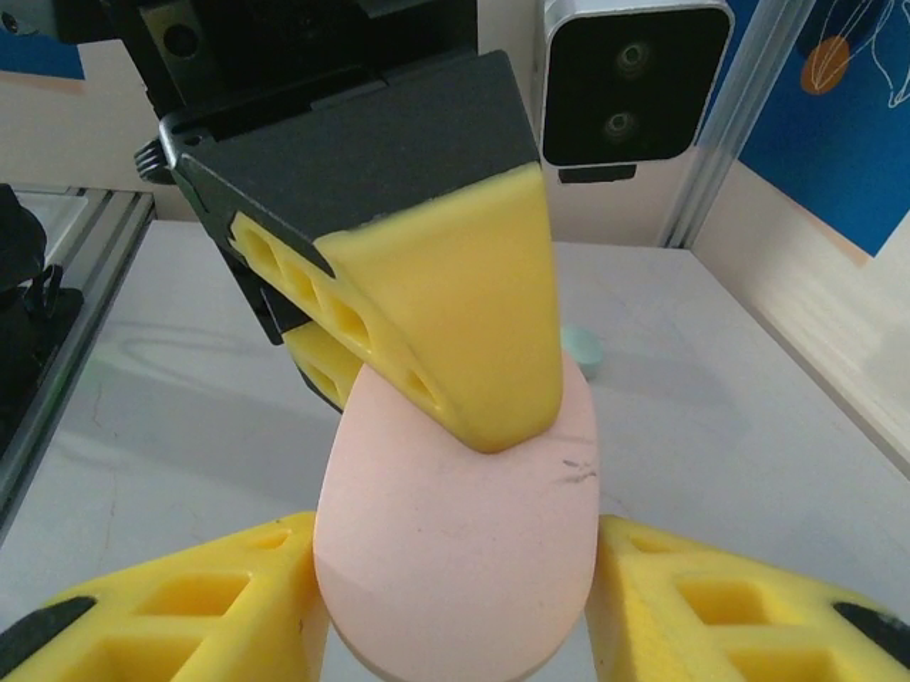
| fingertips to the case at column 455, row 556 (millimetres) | 20 |
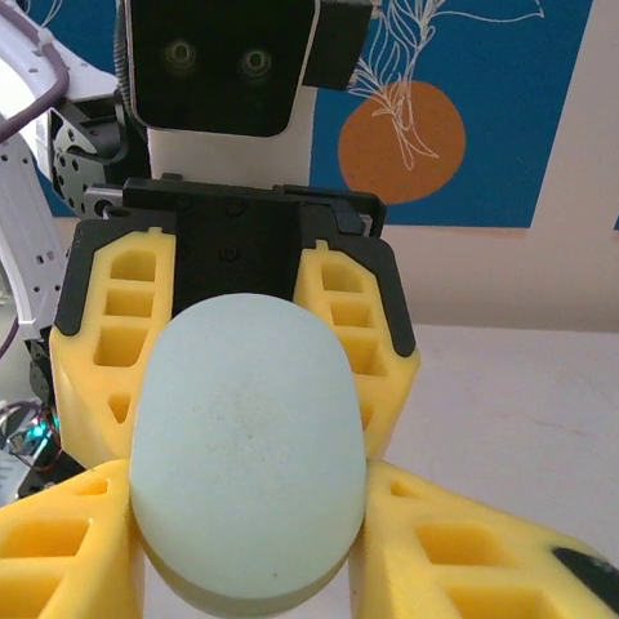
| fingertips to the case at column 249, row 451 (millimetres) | 16 |
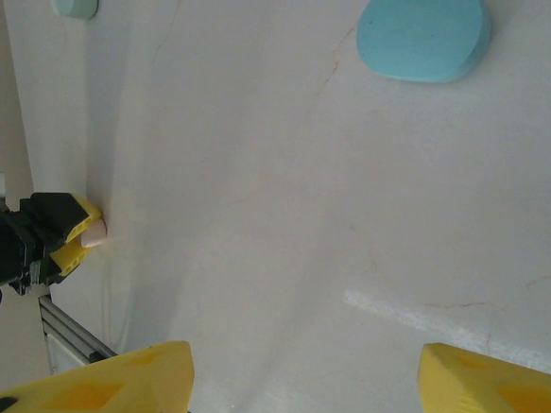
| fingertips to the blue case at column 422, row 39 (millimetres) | 146 |
